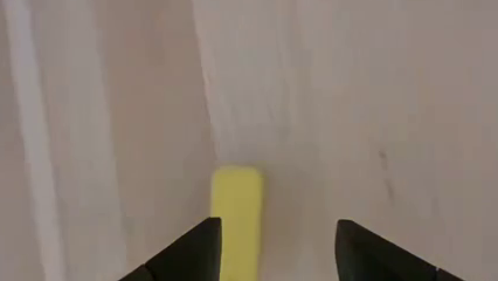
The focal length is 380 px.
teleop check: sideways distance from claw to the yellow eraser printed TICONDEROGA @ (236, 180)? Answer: 1.2 cm left
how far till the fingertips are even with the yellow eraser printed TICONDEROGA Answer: Roughly 5.2 cm
